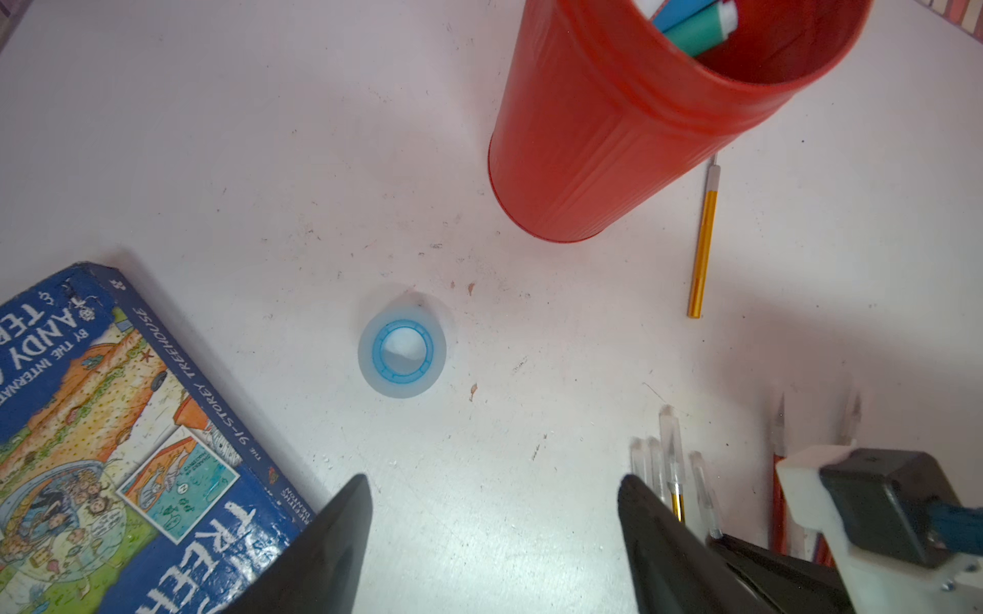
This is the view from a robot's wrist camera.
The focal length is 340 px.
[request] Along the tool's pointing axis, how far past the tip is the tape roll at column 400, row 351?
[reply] about 11.7 cm
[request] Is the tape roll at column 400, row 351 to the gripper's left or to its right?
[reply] left
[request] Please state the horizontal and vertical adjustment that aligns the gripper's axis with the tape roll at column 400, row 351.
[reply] 5.8 cm left / 3.5 cm down
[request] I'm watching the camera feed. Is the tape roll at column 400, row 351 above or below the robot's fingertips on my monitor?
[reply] above
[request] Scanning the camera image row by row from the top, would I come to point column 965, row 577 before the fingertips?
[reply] no
